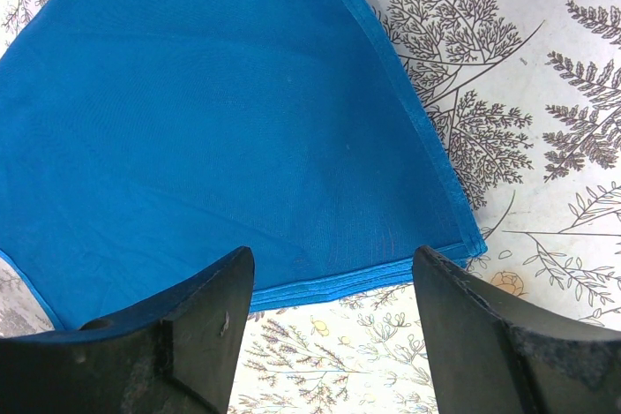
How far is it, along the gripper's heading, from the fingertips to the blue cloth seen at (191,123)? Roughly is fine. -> 110 mm
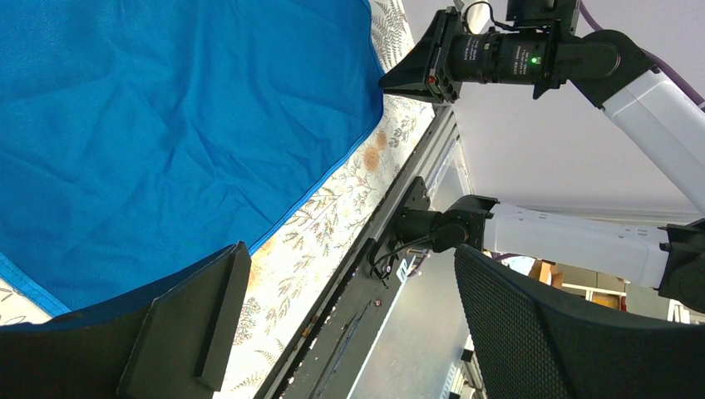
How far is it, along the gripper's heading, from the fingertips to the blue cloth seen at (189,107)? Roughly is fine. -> 178 mm
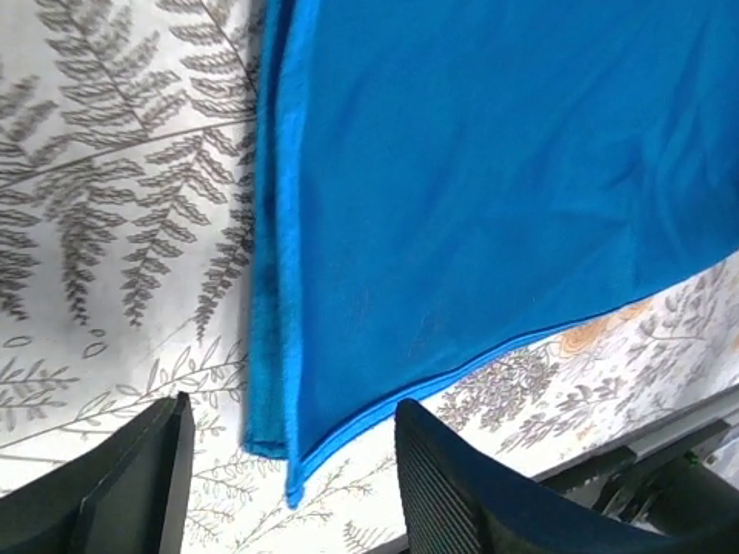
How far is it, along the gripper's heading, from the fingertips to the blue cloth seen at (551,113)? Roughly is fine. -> 88 mm
